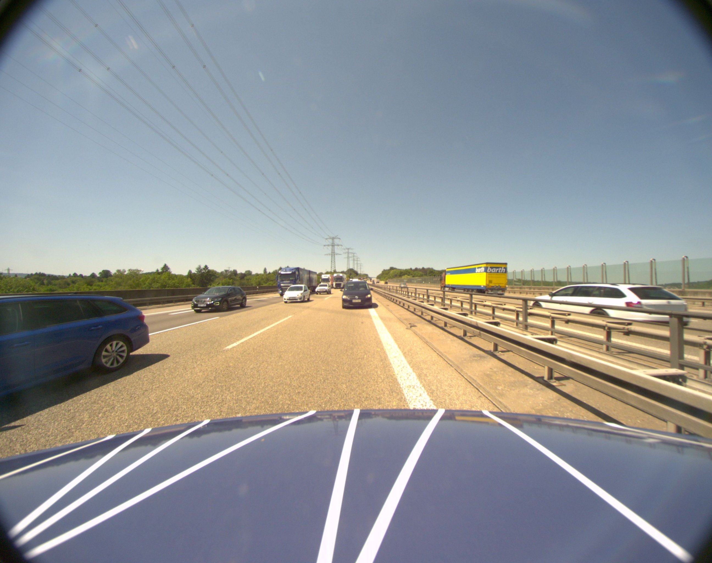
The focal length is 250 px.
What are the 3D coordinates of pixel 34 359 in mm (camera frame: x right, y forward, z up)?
(-4459, 3453, -1042)

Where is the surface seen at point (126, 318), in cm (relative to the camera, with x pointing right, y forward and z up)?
(-470, 510, -69)

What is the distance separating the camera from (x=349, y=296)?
14.1 metres

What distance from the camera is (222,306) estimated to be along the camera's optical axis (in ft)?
49.0

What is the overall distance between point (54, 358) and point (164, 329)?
22.5ft

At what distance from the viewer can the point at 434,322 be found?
27.3 feet

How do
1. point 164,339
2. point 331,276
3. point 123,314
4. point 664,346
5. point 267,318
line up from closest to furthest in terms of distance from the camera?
point 664,346
point 123,314
point 164,339
point 267,318
point 331,276

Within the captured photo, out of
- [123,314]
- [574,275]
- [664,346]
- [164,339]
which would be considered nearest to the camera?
[664,346]

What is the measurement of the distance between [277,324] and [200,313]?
7969 millimetres

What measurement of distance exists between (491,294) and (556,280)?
849 centimetres

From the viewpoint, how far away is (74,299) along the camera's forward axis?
14.7 m

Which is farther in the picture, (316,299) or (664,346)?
(316,299)

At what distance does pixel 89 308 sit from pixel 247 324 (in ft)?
20.1

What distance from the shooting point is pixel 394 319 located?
10.6m

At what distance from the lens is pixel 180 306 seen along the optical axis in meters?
21.0

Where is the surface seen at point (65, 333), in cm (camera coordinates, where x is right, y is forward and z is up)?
(-458, 393, -77)

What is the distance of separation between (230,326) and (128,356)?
548 cm

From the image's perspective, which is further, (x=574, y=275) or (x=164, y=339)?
(x=574, y=275)

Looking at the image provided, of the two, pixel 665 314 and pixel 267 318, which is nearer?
pixel 665 314

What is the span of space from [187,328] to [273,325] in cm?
365

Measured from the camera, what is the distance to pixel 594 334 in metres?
5.34

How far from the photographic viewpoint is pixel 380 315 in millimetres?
12041

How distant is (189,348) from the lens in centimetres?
675
